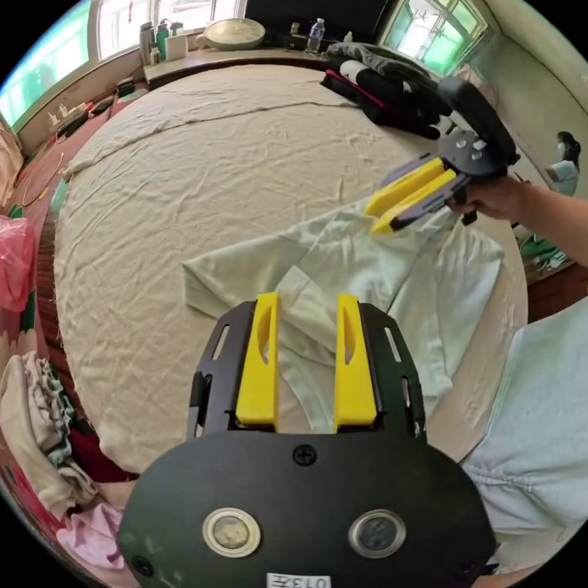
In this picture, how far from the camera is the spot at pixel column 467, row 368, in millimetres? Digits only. 232
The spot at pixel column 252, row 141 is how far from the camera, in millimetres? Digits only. 304
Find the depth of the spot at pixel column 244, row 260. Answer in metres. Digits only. 0.215
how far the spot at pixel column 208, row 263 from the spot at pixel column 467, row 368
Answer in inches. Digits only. 15.4
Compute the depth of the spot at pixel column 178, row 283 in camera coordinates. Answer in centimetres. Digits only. 20.8
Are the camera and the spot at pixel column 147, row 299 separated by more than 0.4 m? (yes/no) No
